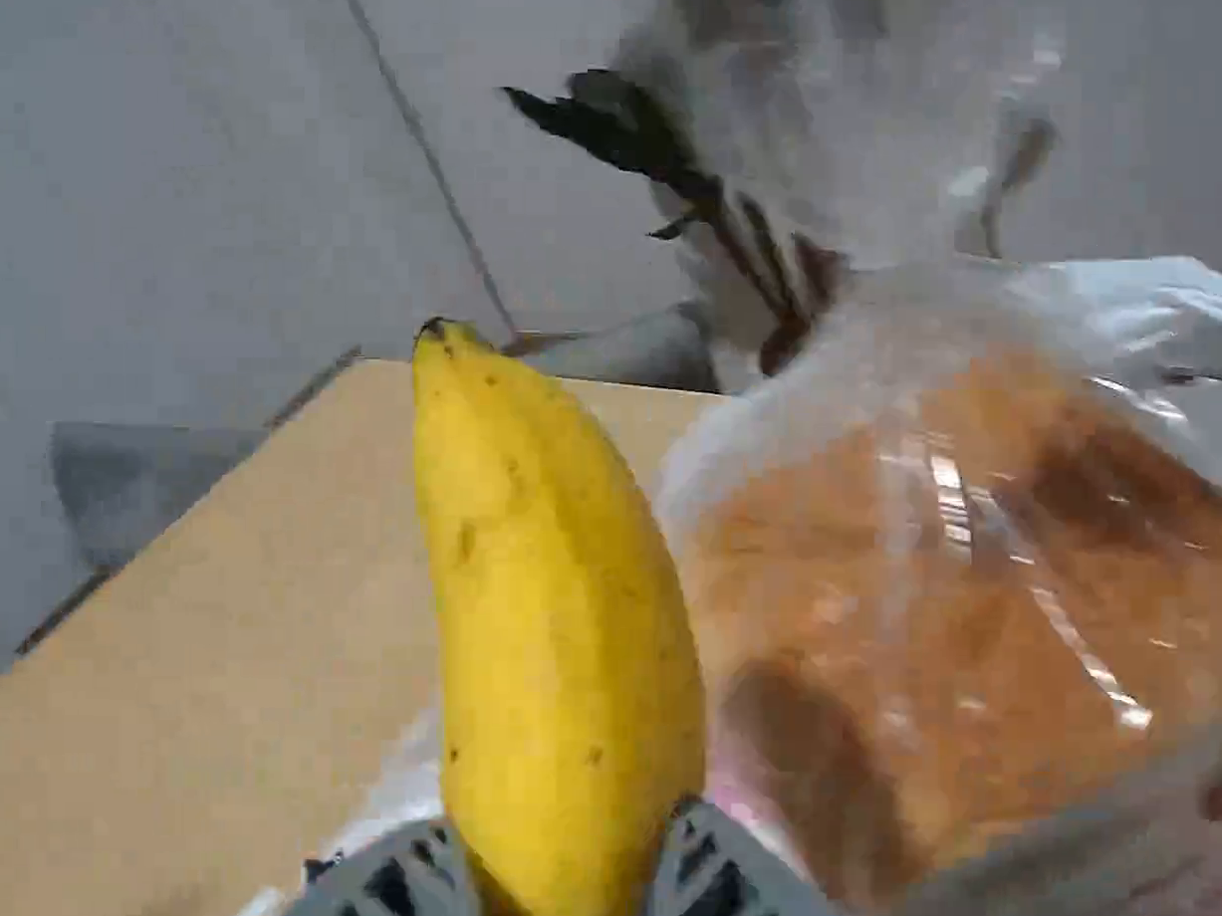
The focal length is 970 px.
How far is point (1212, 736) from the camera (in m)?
0.161
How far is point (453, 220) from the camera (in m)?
2.335
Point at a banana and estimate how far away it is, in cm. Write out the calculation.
Pixel: (567, 647)
Endpoints: (440, 658), (691, 636)
Span in pixels = sqrt((691 - 440)^2 + (658 - 636)^2) = 252 px
True span ≈ 3.2 cm
Distance = focal length * true span / span in pixels = 970 * 3.2 / 252 = 12.3 cm
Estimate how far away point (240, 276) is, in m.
2.416
